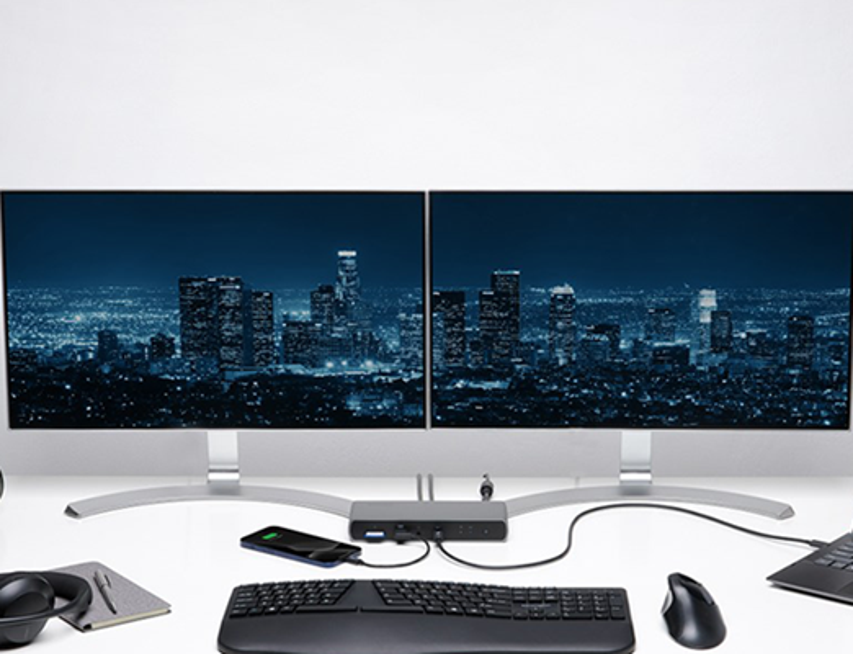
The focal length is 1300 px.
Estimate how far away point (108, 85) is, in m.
1.976
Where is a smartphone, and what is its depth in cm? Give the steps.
Position in the image: (299, 546)
Edges: (241, 538), (357, 556)
Size in pixels = sqrt((357 - 241)^2 + (556 - 538)^2) = 117 px
Real size ≈ 14.5 cm
Distance = focal length * real size / size in pixels = 1300 * 14.5 / 117 = 161.1 cm
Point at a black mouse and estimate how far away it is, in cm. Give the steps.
Position in the image: (692, 613)
Edges: (670, 574), (710, 648)
Size in pixels = sqrt((710 - 670)^2 + (648 - 574)^2) = 84 px
Real size ≈ 8.9 cm
Distance = focal length * real size / size in pixels = 1300 * 8.9 / 84 = 137.7 cm
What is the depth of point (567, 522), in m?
1.727
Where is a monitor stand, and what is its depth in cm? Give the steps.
Position in the image: (644, 489)
Edges: (507, 502), (791, 509)
Size in pixels = sqrt((791 - 507)^2 + (509 - 502)^2) = 284 px
Real size ≈ 39.7 cm
Distance = focal length * real size / size in pixels = 1300 * 39.7 / 284 = 181.7 cm
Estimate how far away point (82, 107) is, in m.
1.979
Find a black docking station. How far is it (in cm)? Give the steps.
Position in the image: (428, 520)
Edges: (350, 520), (509, 522)
Size in pixels = sqrt((509 - 350)^2 + (522 - 520)^2) = 159 px
Real size ≈ 20.2 cm
Distance = focal length * real size / size in pixels = 1300 * 20.2 / 159 = 165.2 cm
